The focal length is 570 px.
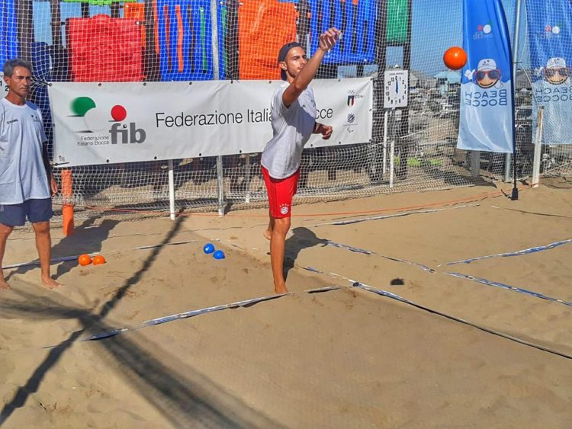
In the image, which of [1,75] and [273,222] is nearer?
[273,222]

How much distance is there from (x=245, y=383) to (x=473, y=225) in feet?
16.7

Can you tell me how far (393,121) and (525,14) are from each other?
3.02 m

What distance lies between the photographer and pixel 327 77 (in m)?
9.41

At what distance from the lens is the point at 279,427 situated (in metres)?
2.91

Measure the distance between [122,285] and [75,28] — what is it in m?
3.94

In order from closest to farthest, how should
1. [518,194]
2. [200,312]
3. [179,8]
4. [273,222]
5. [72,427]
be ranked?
[72,427] < [200,312] < [273,222] < [179,8] < [518,194]

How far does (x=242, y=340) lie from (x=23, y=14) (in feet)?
17.7

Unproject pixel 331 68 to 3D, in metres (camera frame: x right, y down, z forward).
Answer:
(0.75, -2.41, 9.38)

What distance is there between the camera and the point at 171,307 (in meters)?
4.57

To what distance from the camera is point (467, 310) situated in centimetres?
458

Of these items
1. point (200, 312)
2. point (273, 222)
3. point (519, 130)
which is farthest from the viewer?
point (519, 130)

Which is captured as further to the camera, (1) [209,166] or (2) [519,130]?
(2) [519,130]

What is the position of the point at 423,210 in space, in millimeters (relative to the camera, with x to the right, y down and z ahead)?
(2061, -57, 8492)

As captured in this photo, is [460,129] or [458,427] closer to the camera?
[458,427]

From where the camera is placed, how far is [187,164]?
8.98 meters

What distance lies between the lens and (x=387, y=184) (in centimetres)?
1011

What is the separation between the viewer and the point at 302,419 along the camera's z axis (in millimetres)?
2992

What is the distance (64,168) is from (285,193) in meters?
3.49

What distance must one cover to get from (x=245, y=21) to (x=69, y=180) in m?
3.44

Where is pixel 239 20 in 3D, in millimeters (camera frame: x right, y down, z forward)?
(-685, -2842, 8289)

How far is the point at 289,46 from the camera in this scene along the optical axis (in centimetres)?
455

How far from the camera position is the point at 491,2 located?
934 cm
